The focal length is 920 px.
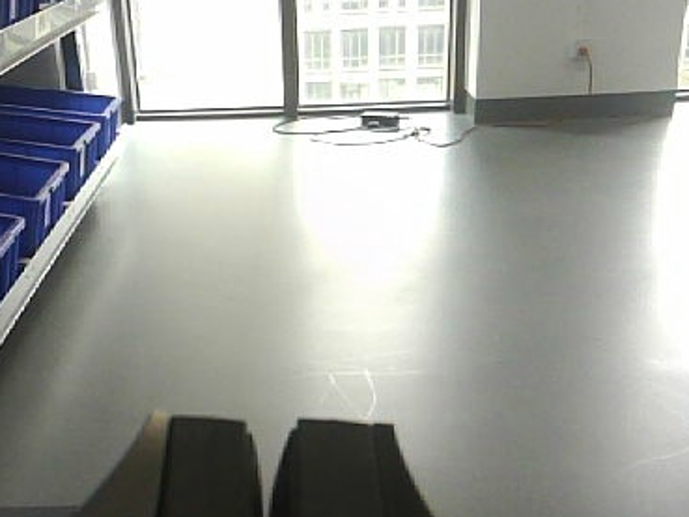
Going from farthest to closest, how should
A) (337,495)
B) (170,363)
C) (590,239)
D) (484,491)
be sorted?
(590,239) → (170,363) → (484,491) → (337,495)

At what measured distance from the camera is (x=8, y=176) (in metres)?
2.522

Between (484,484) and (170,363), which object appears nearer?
(484,484)

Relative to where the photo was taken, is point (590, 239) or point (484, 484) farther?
point (590, 239)

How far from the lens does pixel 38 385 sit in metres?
2.182

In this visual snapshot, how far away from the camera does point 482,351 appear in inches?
89.03

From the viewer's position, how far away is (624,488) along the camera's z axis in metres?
1.749

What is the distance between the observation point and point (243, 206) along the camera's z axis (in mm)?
3542

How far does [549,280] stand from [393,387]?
0.728 metres

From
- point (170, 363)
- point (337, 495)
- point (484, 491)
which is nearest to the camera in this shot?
point (337, 495)

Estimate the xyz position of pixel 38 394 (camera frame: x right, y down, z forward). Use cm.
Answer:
(-73.2, 32.7, 214.4)

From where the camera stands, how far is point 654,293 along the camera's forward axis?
2.637 metres

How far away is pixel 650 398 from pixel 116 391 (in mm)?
1203

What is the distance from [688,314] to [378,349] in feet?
2.859

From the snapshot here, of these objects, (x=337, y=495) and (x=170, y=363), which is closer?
(x=337, y=495)

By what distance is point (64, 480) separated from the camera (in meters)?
1.795

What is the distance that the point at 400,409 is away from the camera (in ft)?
6.717

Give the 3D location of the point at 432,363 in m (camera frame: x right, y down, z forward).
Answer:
(0.205, 0.248, 2.208)

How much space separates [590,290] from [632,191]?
3.106ft

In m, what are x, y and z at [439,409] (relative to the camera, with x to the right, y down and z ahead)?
(0.202, 0.325, 2.005)

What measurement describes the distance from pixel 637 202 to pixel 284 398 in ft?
5.582

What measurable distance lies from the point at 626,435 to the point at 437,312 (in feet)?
2.403

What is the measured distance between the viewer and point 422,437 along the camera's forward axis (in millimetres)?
1944
